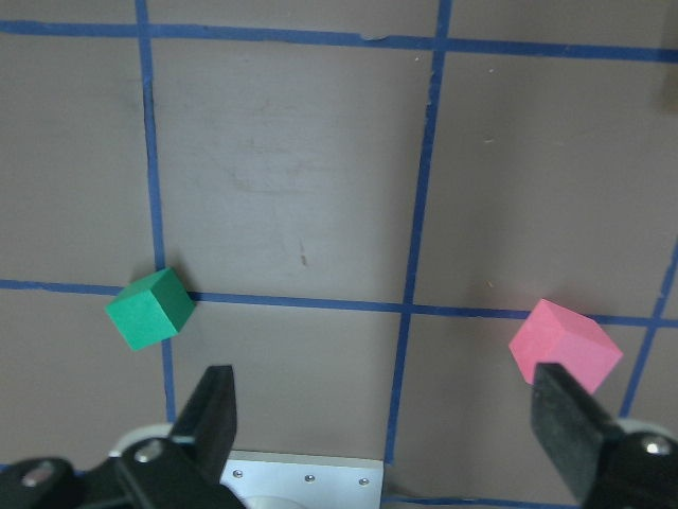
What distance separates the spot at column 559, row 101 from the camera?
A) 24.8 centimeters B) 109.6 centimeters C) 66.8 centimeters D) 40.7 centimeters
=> D) 40.7 centimeters
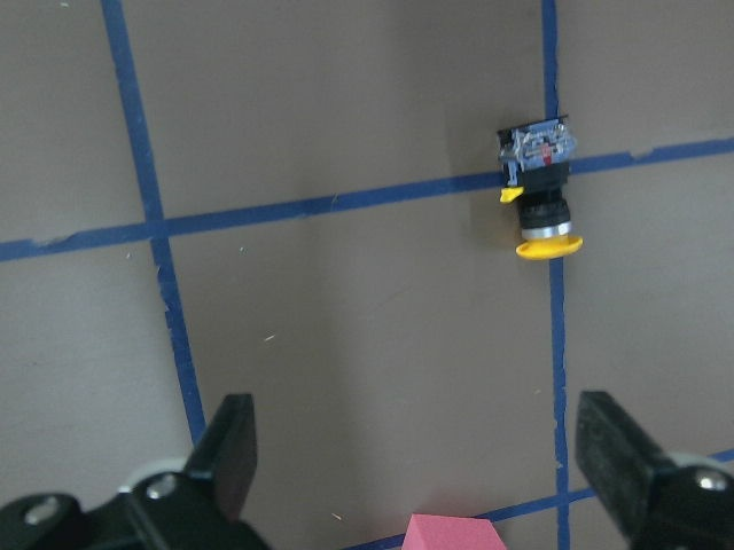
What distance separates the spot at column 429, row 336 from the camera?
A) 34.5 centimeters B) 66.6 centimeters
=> A) 34.5 centimeters
